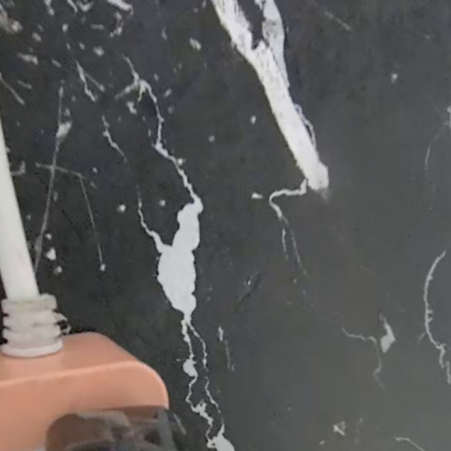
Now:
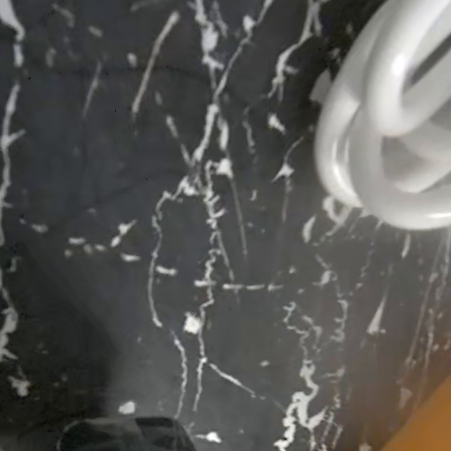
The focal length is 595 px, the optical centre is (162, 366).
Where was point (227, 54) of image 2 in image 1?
out of view
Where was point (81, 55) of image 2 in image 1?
out of view
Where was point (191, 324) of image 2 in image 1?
out of view
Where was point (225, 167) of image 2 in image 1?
out of view
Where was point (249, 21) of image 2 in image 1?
out of view
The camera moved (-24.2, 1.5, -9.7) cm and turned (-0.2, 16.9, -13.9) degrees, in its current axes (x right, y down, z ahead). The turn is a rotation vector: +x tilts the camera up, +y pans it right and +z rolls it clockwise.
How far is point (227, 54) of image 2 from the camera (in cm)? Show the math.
In image 1: out of view, so can't triangulate
Depth: about 12.1 cm
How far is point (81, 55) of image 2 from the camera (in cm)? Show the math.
In image 1: out of view, so can't triangulate
Depth: about 10.7 cm
